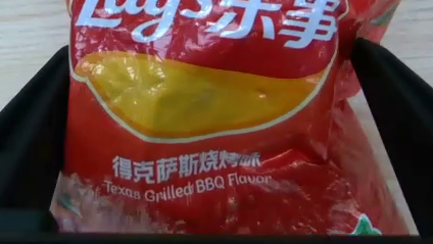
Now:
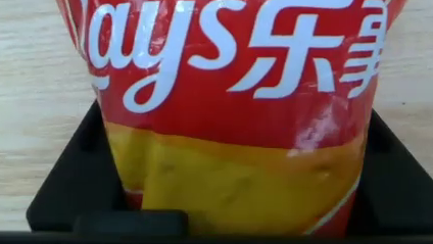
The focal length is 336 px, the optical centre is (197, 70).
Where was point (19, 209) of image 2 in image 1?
hidden
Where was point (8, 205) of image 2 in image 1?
out of view
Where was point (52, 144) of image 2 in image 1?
hidden
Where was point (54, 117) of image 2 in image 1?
hidden
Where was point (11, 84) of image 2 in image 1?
out of view
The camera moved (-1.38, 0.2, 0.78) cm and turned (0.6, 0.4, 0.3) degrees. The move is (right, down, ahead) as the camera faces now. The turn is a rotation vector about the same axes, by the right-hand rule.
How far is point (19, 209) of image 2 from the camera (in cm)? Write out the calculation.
In image 1: hidden, so can't triangulate
Depth by eye ≈ 17.4 cm
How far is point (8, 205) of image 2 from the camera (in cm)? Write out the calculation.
In image 1: out of view, so can't triangulate
Depth by eye ≈ 17.5 cm
